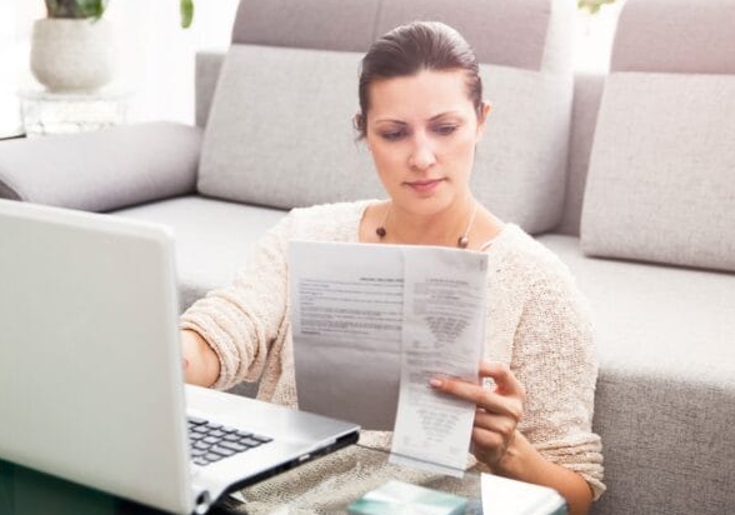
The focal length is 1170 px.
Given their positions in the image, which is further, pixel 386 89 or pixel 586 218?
pixel 586 218

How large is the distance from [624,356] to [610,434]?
0.37 ft

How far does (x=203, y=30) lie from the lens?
3.56 metres

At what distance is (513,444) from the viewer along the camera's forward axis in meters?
1.29

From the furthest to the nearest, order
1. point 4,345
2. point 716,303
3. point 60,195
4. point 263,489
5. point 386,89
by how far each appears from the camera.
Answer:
point 60,195 > point 716,303 > point 386,89 > point 263,489 > point 4,345

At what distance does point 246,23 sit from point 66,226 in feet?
6.84

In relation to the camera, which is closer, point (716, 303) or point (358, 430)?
point (358, 430)

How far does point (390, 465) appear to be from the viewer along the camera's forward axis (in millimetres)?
1183

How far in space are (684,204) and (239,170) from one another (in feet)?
3.49

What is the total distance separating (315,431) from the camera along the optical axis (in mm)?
1137

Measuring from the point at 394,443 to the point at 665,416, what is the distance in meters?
0.58

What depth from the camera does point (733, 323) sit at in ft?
6.12

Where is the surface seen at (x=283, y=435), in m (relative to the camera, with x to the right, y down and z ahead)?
(-0.08, 0.17, 1.12)

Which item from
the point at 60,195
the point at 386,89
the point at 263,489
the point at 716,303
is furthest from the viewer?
the point at 60,195

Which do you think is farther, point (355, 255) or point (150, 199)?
point (150, 199)

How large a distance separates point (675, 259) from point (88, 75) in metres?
1.60

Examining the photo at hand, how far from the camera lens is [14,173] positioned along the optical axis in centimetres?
240

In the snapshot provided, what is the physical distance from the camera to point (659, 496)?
1644 mm

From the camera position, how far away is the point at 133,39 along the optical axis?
372 centimetres

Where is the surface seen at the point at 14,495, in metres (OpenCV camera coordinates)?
(-0.35, 0.23, 1.14)

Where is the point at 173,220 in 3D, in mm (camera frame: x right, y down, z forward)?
(-430, -82, 2576)

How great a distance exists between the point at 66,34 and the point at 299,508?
7.06ft

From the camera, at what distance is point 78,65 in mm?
2987
